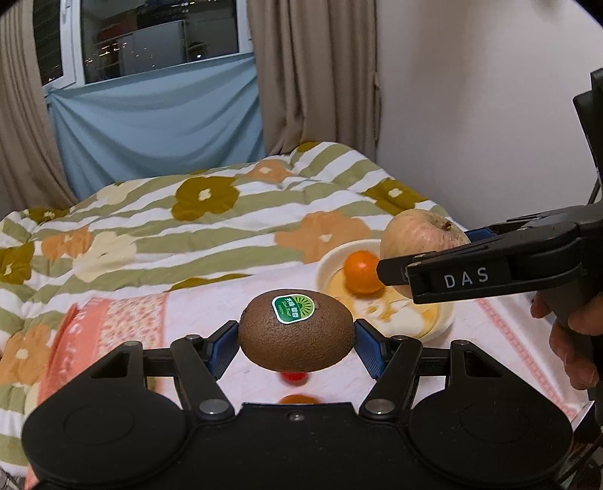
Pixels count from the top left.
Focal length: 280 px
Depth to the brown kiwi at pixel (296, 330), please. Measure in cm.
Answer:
Around 12.7 centimetres
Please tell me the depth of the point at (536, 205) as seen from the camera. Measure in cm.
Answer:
Around 66.1 centimetres
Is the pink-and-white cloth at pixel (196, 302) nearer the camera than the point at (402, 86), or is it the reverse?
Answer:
The pink-and-white cloth at pixel (196, 302)
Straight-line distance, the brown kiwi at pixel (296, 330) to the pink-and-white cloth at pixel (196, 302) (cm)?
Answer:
Around 29.9 centimetres
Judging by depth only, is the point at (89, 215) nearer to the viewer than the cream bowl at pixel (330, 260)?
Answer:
No
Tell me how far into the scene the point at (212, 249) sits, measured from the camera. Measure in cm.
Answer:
Around 77.9 centimetres
